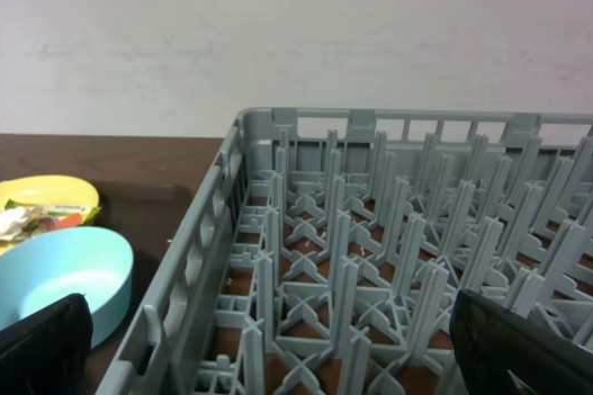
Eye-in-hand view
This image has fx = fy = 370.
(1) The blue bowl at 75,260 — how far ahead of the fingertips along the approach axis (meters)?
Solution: 0.197 m
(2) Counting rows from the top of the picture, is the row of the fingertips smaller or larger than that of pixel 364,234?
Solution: Larger
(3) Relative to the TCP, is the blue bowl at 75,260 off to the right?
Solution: No
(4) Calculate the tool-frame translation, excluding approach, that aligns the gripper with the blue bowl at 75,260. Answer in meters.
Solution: 0.169 m to the left, then 0.121 m down
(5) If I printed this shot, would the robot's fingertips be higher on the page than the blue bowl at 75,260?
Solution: No
